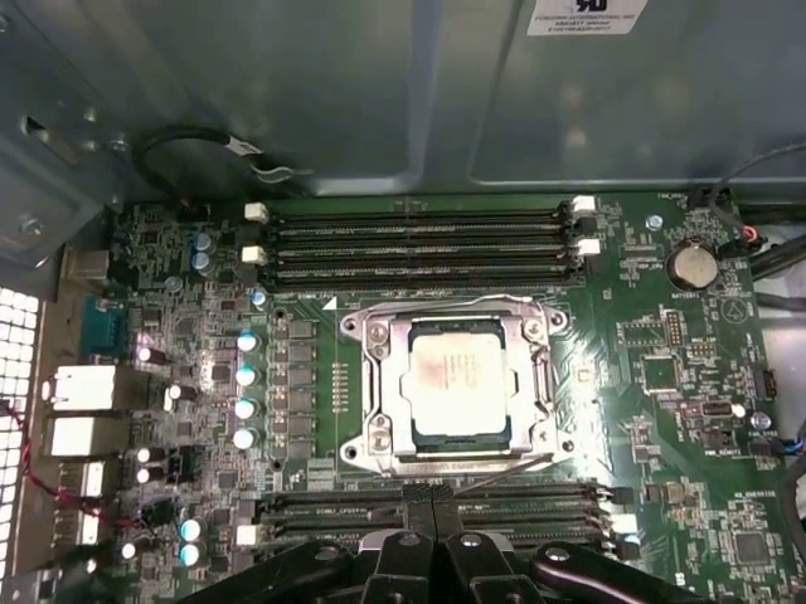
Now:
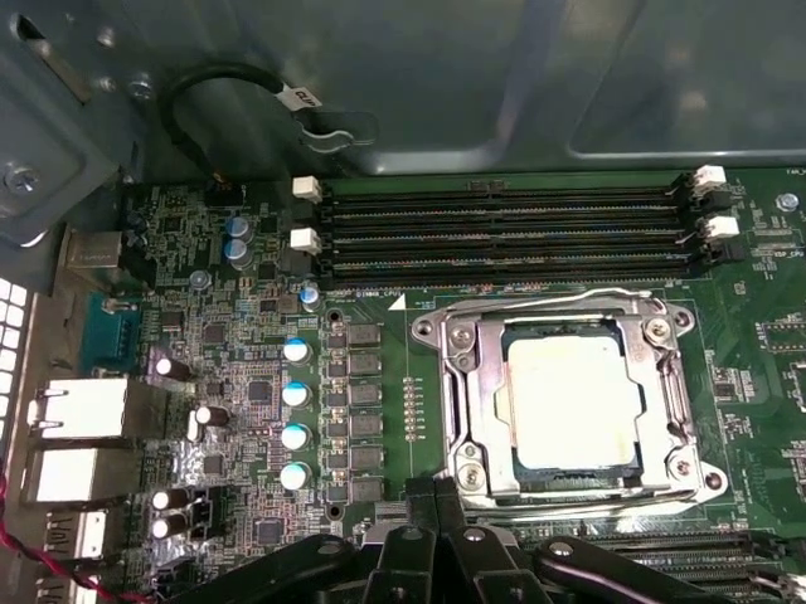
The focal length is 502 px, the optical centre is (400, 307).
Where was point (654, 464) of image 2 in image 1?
[520, 433]
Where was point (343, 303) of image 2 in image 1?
[287, 304]
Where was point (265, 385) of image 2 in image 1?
[224, 368]
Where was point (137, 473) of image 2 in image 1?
[127, 435]
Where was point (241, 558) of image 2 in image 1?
[206, 499]
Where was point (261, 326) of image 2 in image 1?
[222, 322]
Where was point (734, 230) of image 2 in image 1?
[596, 250]
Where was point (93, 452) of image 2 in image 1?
[92, 420]
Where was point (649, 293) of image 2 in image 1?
[530, 299]
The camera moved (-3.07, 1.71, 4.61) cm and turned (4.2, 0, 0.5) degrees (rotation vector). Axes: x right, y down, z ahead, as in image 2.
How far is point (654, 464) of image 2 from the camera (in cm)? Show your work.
Match in image 1: (520, 433)
Lens distortion: small
Without the rotation = (520, 433) rotated by (-4.2, 0, -0.5) degrees = (524, 472)
Shift in x = 524 - 654 = -130 px
Pixels from centre = 524 - 400 = 124 px
Depth = (focal length * move right - pixels from centre * move ahead) / shift = (502 * (-3.07) - 124 * 4.61) / (-130) = (-1541.14 - 571.64) / (-130) = -2112.78 / (-130) = 16.3 cm
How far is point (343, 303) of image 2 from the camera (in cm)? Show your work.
Match in image 1: (287, 304)
Lens distortion: small
Without the rotation = (287, 304) rotated by (-4.2, 0, -0.5) degrees = (287, 342)
Shift in x = 287 - 343 = -56 px
Pixels from centre = 287 - 400 = -113 px
Depth = (focal length * move right - pixels from centre * move ahead) / shift = (502 * (-3.07) - (-113) * 4.61) / (-56) = (-1541.14 - (-520.93)) / (-56) = -1020.21 / (-56) = 18.2 cm
